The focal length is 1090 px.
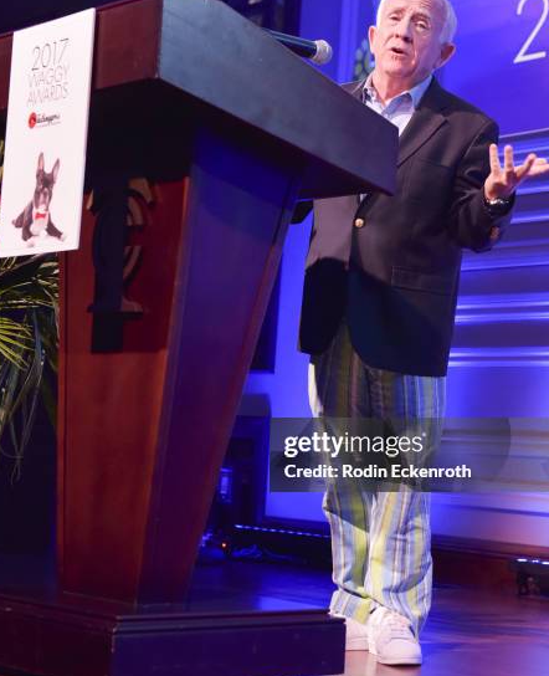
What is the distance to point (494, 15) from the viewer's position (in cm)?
314

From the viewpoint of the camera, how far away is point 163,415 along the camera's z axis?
4.28 ft

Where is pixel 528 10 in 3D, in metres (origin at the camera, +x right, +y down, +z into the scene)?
(0.71, -0.92, 3.05)

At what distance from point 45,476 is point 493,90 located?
1653 mm

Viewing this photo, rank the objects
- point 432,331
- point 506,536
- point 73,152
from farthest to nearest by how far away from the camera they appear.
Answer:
point 506,536 > point 432,331 > point 73,152

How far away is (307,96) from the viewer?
1364 millimetres

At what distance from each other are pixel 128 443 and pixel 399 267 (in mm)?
775

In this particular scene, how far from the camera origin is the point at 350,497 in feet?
6.64

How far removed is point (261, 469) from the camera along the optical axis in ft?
12.5

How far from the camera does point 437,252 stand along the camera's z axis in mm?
1983

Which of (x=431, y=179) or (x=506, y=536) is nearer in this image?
(x=431, y=179)

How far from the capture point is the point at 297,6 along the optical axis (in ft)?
12.6

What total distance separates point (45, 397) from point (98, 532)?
64 cm

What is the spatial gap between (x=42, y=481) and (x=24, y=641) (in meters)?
1.41

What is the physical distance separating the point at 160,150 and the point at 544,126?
197cm

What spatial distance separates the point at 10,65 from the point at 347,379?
34.1 inches

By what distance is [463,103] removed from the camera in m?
2.07

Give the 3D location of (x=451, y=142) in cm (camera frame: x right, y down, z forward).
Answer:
(32, -36, 200)

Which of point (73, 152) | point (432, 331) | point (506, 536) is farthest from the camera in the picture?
point (506, 536)

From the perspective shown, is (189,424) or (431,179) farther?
(431,179)

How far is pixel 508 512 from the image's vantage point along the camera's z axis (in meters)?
3.07

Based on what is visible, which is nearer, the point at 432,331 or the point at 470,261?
the point at 432,331

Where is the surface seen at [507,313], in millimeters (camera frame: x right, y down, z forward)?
(662, -69, 3106)
